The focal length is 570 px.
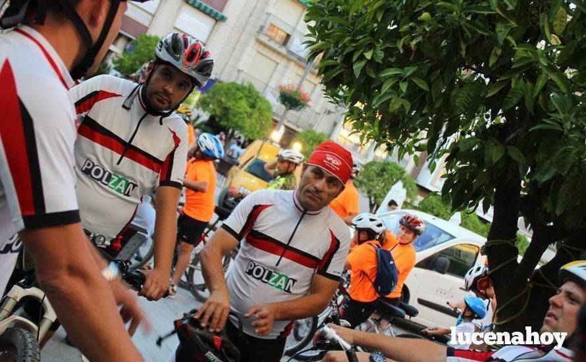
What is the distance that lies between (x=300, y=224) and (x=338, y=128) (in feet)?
129

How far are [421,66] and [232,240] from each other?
1.47 meters

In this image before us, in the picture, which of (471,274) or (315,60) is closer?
(471,274)

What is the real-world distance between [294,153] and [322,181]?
4.99 metres

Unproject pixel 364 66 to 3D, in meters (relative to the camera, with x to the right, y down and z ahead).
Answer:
(0.44, -0.70, 3.50)

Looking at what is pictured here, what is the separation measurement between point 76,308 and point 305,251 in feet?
6.93

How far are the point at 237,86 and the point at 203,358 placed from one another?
33358 millimetres

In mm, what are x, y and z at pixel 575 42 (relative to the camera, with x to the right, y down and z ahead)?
(1414, -695, 2881)

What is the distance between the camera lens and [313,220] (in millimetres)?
3434

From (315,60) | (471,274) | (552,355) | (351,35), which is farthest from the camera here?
(315,60)

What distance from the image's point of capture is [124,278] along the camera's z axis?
9.29 ft

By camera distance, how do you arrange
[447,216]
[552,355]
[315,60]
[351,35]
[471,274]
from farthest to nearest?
[315,60], [447,216], [471,274], [351,35], [552,355]

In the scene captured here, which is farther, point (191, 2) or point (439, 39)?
point (191, 2)

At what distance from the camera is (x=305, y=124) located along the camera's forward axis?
4281 cm

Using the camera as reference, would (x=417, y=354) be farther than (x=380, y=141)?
No

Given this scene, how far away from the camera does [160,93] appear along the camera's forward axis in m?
3.44

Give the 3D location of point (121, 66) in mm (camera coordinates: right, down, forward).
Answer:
(-9922, -6608, 33250)

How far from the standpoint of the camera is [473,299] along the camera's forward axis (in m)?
6.71

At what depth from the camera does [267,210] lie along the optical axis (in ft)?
11.1

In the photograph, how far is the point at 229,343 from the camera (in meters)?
2.69

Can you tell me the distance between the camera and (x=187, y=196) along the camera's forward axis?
7.39m

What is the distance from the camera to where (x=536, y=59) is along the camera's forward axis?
2.87 m

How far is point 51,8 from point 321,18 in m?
2.66
